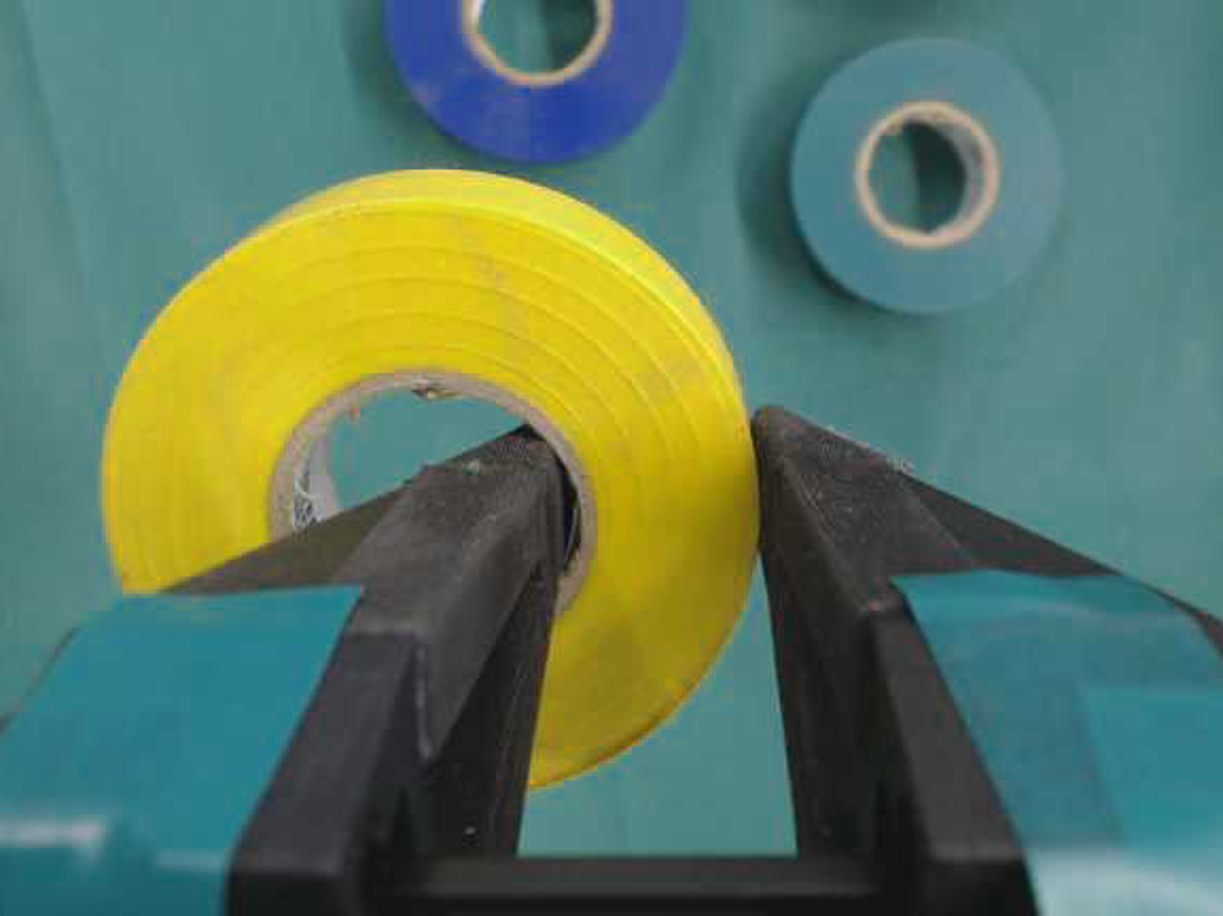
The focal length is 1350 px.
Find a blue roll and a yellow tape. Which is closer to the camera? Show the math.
Blue roll: at (522, 115), depth: about 34.2 cm
Yellow tape: at (480, 278), depth: about 13.8 cm
Comparison: 13.8 < 34.2
Closer to the camera: yellow tape
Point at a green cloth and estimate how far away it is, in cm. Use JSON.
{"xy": [191, 77], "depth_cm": 35.1}
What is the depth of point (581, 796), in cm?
37.4
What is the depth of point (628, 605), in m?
0.15
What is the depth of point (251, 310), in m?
0.14
